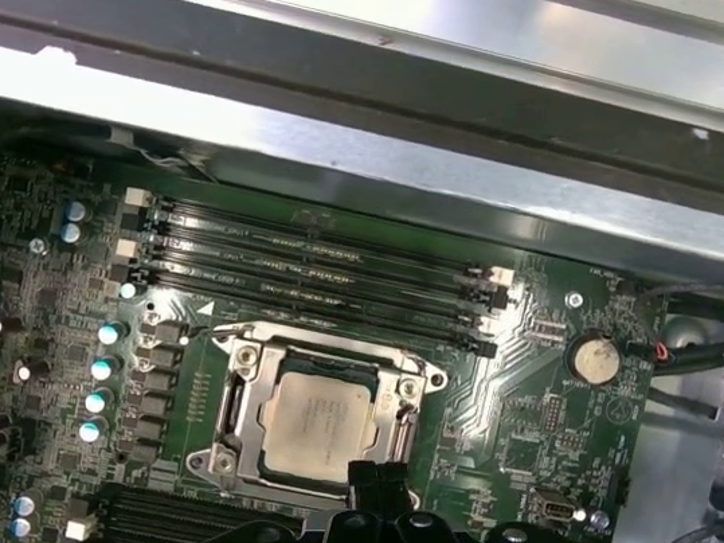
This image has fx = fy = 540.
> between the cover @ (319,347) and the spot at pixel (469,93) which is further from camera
the cover @ (319,347)
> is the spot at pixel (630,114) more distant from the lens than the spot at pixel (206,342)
no
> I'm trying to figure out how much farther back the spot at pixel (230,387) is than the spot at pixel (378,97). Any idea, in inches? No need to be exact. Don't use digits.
six inches
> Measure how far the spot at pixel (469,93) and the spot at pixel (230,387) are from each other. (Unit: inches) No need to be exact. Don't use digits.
seven inches
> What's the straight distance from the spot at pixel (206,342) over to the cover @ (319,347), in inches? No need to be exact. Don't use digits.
two inches
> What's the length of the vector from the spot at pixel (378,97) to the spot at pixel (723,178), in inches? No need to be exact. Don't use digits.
two inches
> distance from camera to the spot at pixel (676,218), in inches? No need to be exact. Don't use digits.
three inches
